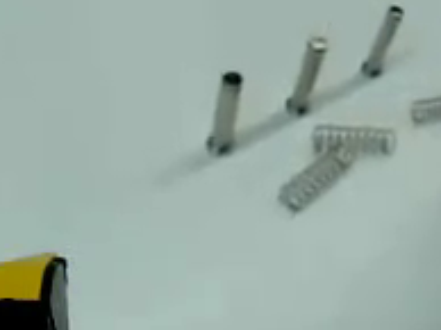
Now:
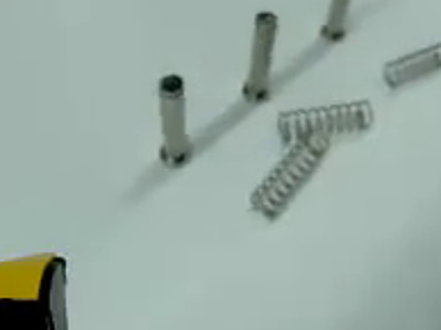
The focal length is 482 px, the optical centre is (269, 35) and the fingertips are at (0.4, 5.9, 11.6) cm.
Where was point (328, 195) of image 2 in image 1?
[348, 202]
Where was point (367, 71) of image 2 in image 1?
[396, 106]
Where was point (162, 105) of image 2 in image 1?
[219, 97]
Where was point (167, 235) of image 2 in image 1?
[200, 213]
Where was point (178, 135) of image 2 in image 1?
[227, 127]
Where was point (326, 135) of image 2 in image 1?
[352, 151]
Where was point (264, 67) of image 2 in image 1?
[308, 86]
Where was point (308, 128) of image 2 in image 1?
[337, 142]
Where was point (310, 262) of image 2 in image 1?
[322, 255]
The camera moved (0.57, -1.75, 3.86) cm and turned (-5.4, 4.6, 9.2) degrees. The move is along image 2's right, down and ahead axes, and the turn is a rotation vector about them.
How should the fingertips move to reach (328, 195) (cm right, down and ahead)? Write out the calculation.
In image 1: (348, 202)
Lens distortion: significant, but it mostly cancels in the depth
Corrected for the turn = (348, 202) rotated by (5.4, -4.6, -9.2) degrees = (328, 140)
Parallax in y = 140 − 195 = -55 px
Pixels from centre = 140 − 35 = 105 px
Depth = (focal length × move down − pixels from centre × move ahead) / parallax = (482 × (-1.75) − 105 × 3.86) / (-55) = (-843.5 − 405.3) / (-55) = -1248.8 / (-55) = 22.7 cm
Right of the camera ≈ 2.9 cm
Down from the camera ≈ 7.8 cm
Offset = (right, down, depth) − fingertips = (2.9, 7.8, 22.7) − (0.4, 5.9, 11.6) = (2.5, 1.9, 11.1) cm
Between the fingers? no
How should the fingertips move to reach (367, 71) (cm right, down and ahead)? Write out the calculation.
In image 1: (396, 106)
Lens distortion: small
Corrected for the turn = (396, 106) rotated by (5.4, -4.6, -9.2) degrees = (361, 42)
Parallax in y = 42 − 71 = -29 px
Pixels from centre = 42 − 35 = 7 px
Depth = (focal length × move down − pixels from centre × move ahead) / parallax = (482 × (-1.75) − 7 × 3.86) / (-29) = (-843.5 − 27.02) / (-29) = -870.52 / (-29) = 30.0 cm
Right of the camera = (x − centre x) × depth / focal length = (367 − 269) × 30.0 / 482 = 6.1 cm
Down from the camera = (y − centre y) × depth / focal length = (71 − 35) × 30.0 / 482 = 2.2 cm
Offset = (right, down, depth) − fingertips = (6.1, 2.2, 30.0) − (0.4, 5.9, 11.6) = (5.7, -3.7, 18.4) cm
Between the fingers? no
